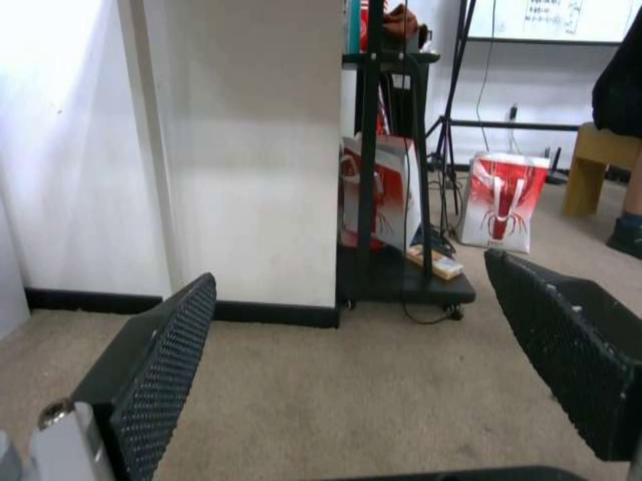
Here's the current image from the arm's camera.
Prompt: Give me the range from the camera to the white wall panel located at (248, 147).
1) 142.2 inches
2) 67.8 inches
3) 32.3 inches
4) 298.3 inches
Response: 3

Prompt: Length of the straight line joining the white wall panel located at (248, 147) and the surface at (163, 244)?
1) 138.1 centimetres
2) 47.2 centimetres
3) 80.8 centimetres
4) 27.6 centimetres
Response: 4

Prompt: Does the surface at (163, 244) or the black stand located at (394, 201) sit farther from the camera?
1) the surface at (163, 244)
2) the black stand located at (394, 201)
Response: 2

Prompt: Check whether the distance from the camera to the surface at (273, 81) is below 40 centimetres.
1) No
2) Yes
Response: 1

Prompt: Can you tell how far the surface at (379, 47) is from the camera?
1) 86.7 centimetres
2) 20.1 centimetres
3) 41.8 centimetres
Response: 1

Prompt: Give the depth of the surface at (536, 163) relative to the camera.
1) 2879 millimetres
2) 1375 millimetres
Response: 2

